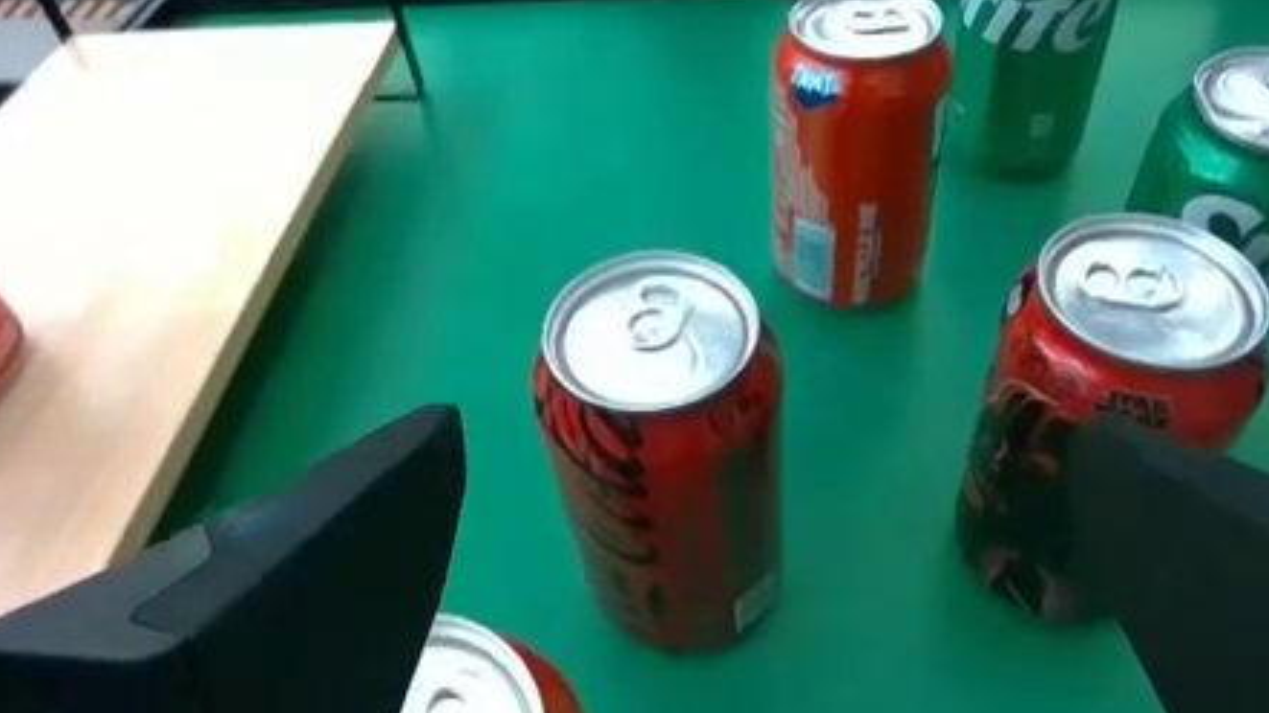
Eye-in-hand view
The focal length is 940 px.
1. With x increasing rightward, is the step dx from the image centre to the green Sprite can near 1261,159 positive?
yes
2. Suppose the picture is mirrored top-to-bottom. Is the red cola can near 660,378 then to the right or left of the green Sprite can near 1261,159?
left
